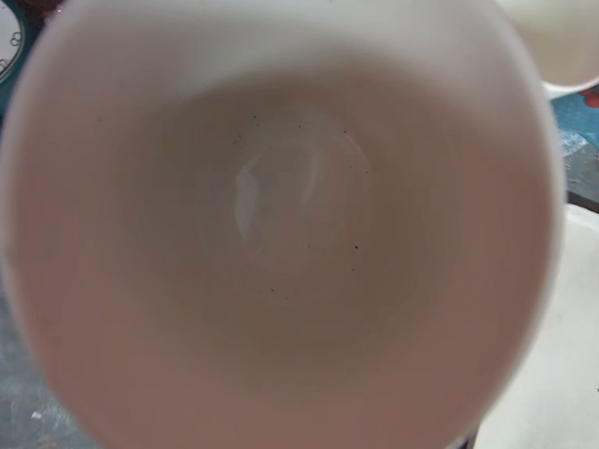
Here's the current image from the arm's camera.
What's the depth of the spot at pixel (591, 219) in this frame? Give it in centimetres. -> About 28.7 centimetres.
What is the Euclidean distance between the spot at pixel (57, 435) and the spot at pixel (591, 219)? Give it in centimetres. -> Just about 42.5 centimetres.
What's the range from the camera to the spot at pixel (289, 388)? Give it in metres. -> The spot at pixel (289, 388) sits about 0.083 metres away.
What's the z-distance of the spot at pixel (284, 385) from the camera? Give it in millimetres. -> Maybe 84 millimetres.
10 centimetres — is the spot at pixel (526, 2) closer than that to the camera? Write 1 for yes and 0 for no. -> 0
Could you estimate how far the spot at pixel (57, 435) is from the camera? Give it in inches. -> It's about 9.6 inches away.
